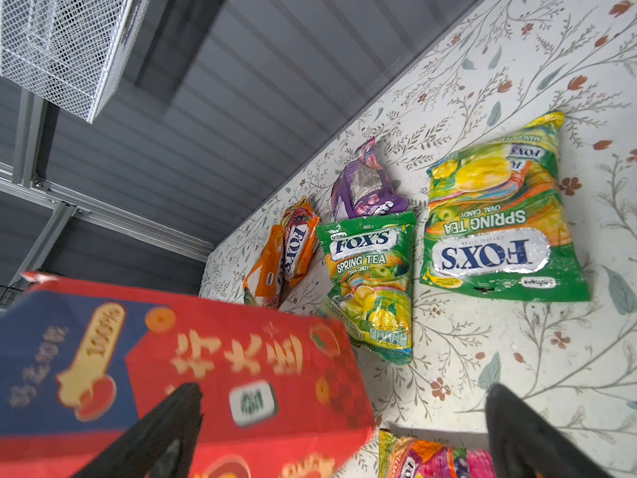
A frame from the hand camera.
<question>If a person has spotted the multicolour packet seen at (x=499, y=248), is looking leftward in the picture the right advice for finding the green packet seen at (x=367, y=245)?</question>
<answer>yes</answer>
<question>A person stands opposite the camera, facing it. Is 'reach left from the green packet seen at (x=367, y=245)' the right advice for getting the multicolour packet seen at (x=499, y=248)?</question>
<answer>yes</answer>
